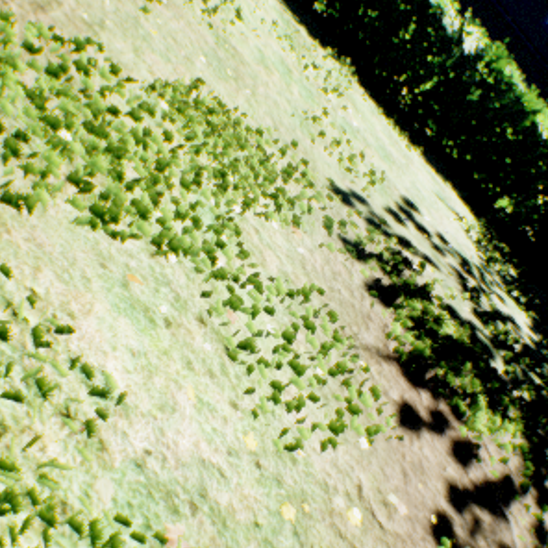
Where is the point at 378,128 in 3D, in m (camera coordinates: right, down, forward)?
(1.90, -2.60, 11.00)

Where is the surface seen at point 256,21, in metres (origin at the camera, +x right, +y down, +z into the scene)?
(-0.29, -4.10, 10.04)

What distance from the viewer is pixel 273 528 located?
2836mm

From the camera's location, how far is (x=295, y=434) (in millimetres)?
3461

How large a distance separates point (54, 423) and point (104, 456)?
0.25 m

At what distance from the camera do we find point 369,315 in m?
5.55

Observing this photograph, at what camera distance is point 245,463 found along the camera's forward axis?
3008mm

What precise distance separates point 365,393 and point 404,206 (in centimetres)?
521

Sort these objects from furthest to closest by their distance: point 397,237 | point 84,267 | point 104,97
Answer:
point 397,237, point 104,97, point 84,267

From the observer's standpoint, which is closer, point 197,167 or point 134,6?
point 197,167

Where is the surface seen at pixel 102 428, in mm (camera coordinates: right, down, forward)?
(-738, 674, 2510)

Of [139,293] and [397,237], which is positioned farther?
[397,237]

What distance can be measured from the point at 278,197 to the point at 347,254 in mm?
1008

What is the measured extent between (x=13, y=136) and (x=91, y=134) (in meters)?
0.73

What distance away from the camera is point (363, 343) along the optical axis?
5.05 meters

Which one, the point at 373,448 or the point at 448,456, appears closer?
the point at 373,448

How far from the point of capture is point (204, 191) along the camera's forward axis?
4.58 metres

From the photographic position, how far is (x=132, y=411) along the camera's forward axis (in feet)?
8.83

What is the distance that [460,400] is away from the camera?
5.49 meters

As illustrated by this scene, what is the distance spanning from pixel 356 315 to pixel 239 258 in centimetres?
147

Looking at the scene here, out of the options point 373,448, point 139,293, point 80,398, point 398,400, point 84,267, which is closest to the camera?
point 80,398

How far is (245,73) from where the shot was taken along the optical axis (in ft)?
25.4

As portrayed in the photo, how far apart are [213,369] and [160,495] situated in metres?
0.93
